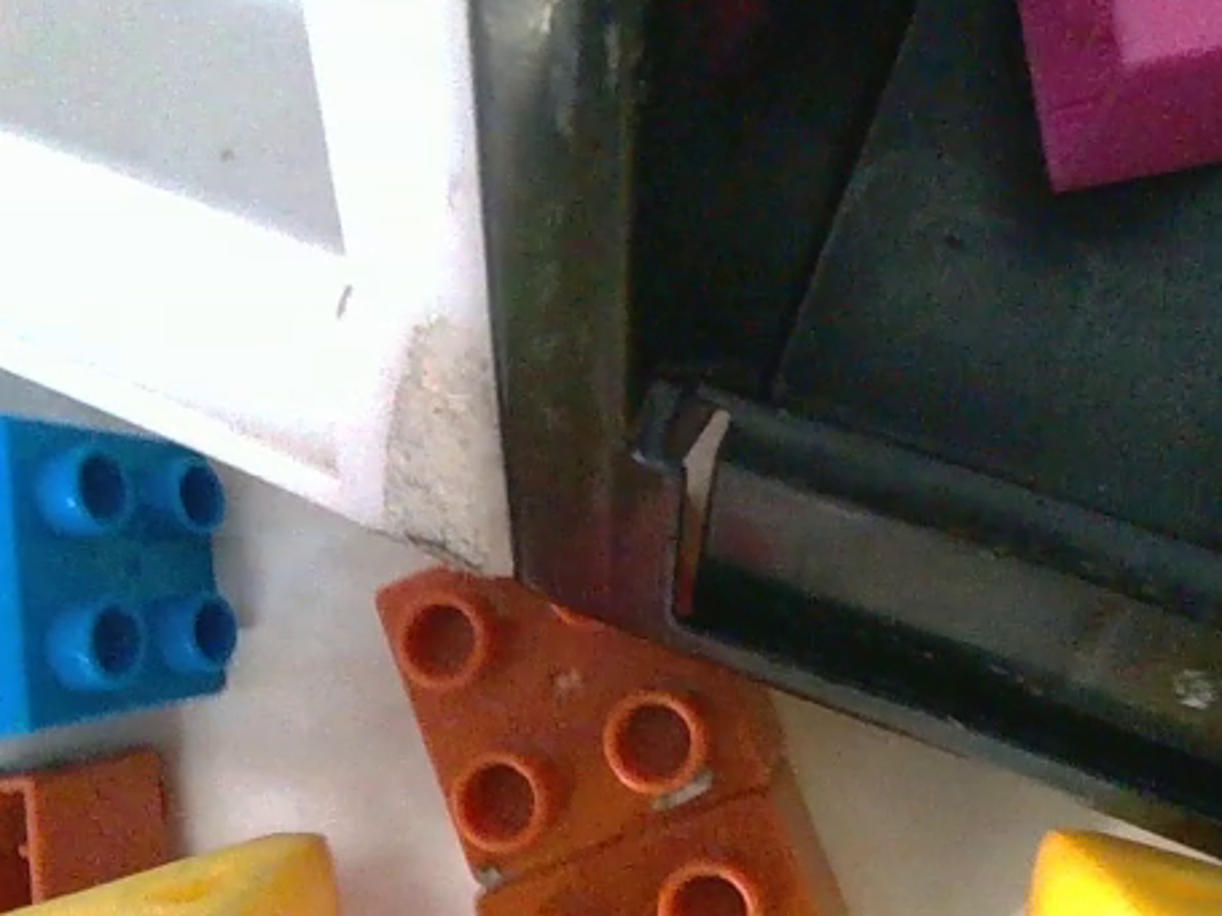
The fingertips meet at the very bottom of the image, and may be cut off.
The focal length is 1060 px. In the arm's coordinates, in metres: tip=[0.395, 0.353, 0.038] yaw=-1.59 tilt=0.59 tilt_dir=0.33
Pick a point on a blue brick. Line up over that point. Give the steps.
Blue brick: pixel (52, 584)
Where the gripper would land: (694, 877)
Gap right in the picture ~ -0.065 m
Gap up in the picture ~ 0.028 m
Picture right, in the arm's axes = (cos(yaw), sin(yaw)) = (cos(-1.59), sin(-1.59)) = (-0.019, -1.000)
Picture up, in the arm's axes = (-sin(yaw), cos(yaw)) = (1.000, -0.019)
Move = gap right * picture right + gap up * picture up = -0.065 * (-0.019, -1.000) + 0.028 * (1.000, -0.019) = (0.029, 0.064) m
Goal = tip + move = (0.395, 0.353) + (0.029, 0.064) = (0.424, 0.417) m
Length of the move = sqrt(0.029**2 + 0.064**2) = 0.070 m
Lined up already (within 0.02 m)? 0.070 >= 0.02, so no
